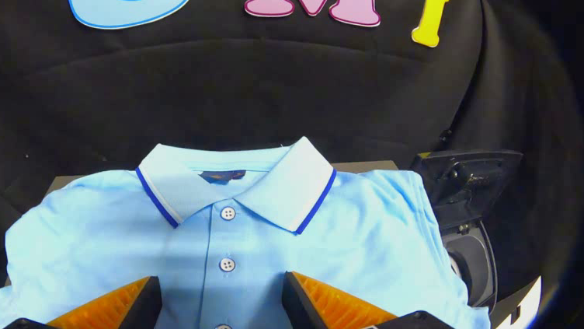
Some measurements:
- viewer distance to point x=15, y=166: 41.7 cm
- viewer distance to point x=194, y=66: 51.1 cm
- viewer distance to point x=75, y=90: 42.4 cm
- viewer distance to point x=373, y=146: 82.8 cm
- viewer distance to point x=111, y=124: 53.7 cm
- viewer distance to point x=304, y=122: 70.5 cm
